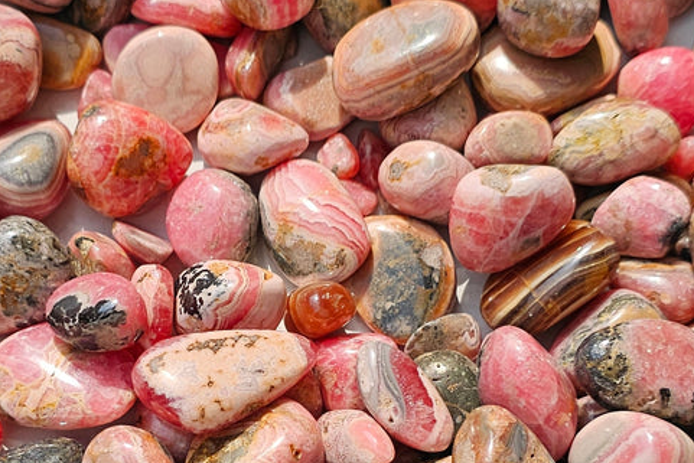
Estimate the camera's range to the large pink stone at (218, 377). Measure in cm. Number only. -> 24.2
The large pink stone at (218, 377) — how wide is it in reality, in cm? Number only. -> 1.7
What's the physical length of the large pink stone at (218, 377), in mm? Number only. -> 30
